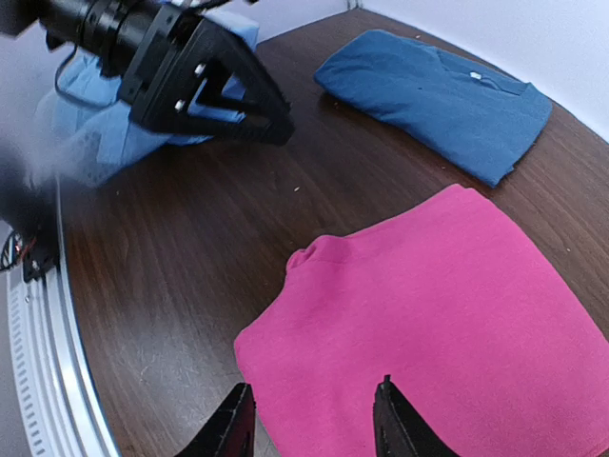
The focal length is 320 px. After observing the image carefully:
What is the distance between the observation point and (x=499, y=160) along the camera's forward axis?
297mm

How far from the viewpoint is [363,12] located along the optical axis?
0.596 meters

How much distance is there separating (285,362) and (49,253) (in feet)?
1.158

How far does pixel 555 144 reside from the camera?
0.331 metres

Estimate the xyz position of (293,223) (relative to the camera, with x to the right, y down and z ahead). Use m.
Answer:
(-0.015, -0.003, 0.317)

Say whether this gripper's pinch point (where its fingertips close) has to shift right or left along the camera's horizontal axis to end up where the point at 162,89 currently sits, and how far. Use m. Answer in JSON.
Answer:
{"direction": "left", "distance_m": 0.076}

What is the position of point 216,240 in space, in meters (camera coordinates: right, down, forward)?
(-0.094, 0.014, 0.318)

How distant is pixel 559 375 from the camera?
17.6 centimetres

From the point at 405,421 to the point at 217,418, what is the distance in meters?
0.047

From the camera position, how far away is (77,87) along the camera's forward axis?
29.5 cm

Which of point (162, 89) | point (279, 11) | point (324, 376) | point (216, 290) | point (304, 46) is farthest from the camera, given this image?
point (279, 11)

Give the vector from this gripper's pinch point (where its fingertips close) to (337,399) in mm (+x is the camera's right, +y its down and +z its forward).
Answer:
(17, 60, 101)

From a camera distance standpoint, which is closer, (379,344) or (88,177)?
(379,344)

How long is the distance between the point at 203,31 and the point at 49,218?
41.6 centimetres

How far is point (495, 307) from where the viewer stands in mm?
208

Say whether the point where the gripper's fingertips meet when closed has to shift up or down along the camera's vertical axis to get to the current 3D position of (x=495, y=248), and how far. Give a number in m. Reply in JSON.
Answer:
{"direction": "up", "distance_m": 0.038}

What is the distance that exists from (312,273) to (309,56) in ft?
1.365

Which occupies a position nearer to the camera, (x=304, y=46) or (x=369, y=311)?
(x=369, y=311)

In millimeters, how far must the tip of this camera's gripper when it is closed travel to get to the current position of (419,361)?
140

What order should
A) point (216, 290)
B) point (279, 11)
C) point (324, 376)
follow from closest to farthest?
point (324, 376)
point (216, 290)
point (279, 11)

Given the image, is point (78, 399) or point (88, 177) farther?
point (88, 177)

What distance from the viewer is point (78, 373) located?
0.825 feet

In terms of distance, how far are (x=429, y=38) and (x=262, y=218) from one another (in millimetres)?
471

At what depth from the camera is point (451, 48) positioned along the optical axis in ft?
1.563

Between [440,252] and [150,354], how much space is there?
0.270 m

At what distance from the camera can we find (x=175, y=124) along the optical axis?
0.155 metres

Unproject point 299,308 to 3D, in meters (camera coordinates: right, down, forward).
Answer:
(-0.007, 0.059, 0.227)
